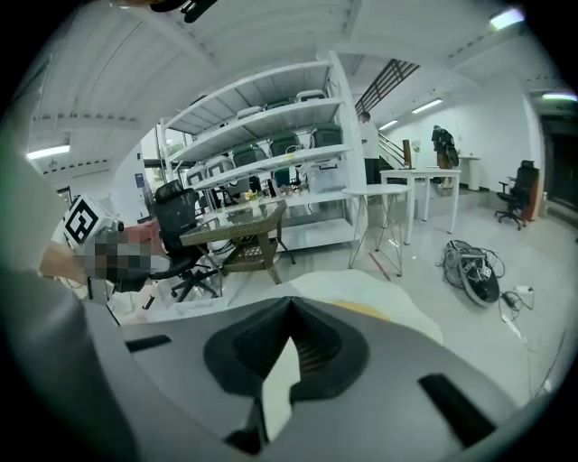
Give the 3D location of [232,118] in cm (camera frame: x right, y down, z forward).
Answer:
(-83.4, -154.1, 149.5)

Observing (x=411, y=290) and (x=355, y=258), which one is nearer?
(x=411, y=290)

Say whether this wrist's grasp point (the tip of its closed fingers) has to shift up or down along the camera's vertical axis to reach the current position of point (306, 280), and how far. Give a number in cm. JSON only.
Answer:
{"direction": "down", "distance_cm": 26.6}

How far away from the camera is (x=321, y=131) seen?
1.06m

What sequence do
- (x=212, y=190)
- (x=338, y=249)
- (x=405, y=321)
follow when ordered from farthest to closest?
1. (x=212, y=190)
2. (x=338, y=249)
3. (x=405, y=321)

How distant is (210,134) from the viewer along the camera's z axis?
1068 mm

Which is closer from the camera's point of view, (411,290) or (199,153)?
(411,290)

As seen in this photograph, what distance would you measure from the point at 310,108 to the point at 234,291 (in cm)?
183.7

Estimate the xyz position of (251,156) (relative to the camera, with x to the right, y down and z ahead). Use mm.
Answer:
(-416, -738, 1254)

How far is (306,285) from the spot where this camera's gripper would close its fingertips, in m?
0.74

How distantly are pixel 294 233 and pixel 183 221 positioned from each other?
1280mm

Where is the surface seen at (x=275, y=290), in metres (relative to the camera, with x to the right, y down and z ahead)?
(-0.106, 0.370, 0.778)

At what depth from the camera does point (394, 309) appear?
48.5 centimetres

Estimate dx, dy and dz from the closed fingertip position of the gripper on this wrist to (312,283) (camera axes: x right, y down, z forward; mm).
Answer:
(129, 275, 670)

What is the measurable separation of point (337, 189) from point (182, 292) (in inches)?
72.48

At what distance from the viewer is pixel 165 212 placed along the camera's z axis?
1134mm

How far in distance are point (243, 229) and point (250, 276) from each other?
878mm

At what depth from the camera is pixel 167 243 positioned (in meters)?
1.15

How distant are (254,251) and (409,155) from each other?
15.214ft

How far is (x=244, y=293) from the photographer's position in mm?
1121

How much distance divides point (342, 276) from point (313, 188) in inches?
36.89

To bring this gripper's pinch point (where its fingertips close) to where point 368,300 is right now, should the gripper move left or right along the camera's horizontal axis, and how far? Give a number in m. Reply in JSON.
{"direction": "right", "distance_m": 0.384}

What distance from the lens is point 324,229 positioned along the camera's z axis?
1.67 m

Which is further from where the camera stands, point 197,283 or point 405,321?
point 197,283

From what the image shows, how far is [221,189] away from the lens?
1.96m

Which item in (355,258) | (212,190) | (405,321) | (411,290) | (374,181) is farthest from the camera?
(374,181)

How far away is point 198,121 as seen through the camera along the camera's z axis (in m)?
1.26
